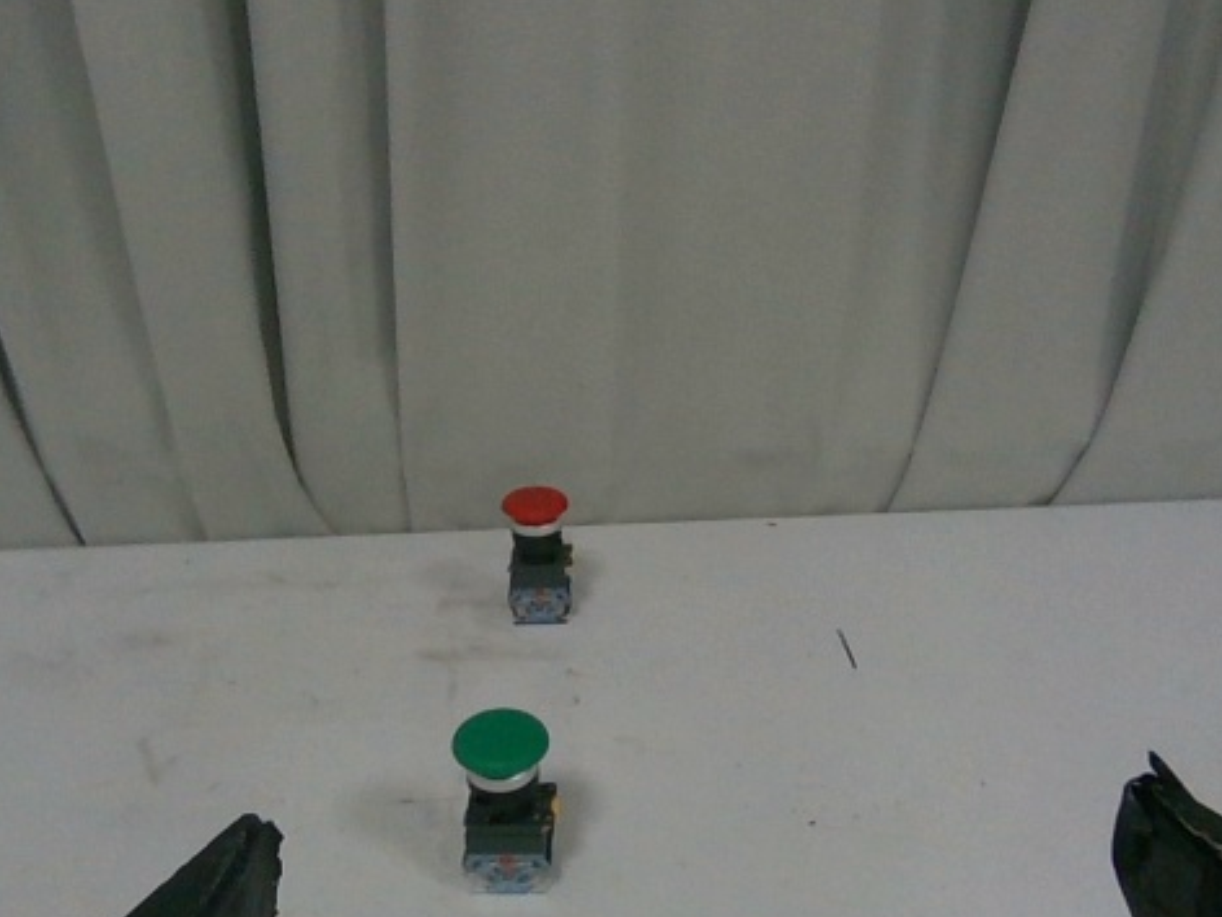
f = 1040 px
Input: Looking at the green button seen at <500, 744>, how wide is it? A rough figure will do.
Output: 4 centimetres.
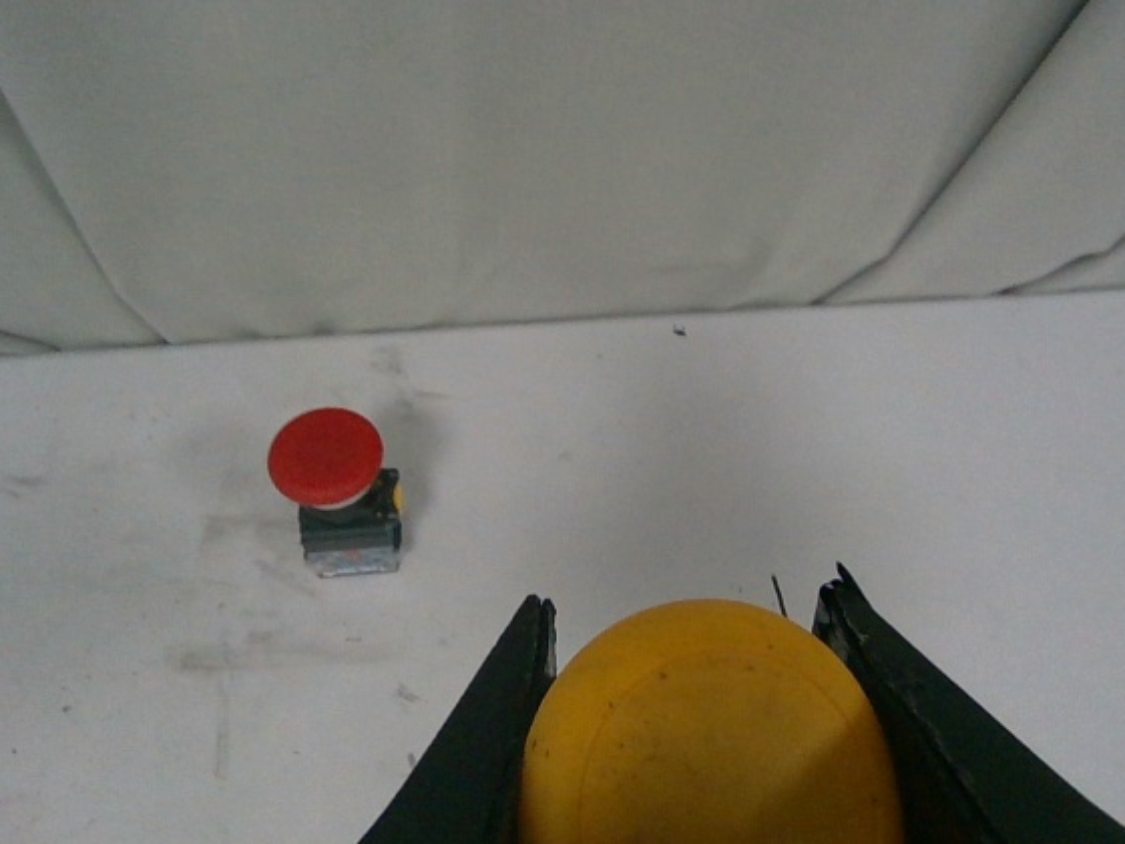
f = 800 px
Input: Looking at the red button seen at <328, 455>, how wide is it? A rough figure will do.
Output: 4 centimetres.
